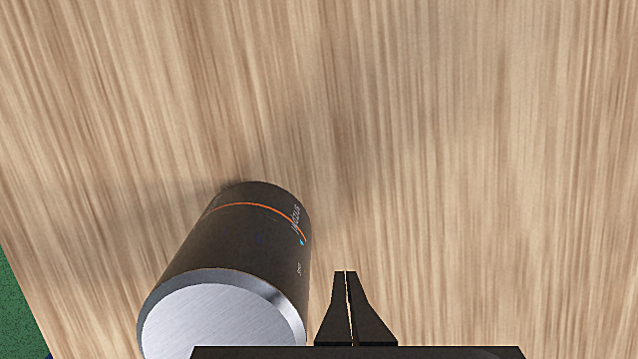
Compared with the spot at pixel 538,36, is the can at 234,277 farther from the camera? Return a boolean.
False
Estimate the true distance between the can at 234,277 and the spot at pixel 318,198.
About 11.3 cm
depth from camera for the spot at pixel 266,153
About 25.5 cm
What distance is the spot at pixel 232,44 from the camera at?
About 23.2 cm
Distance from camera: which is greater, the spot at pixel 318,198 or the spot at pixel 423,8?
The spot at pixel 318,198
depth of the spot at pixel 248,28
About 22.9 cm
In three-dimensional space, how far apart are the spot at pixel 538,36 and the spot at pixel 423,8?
About 6.9 cm
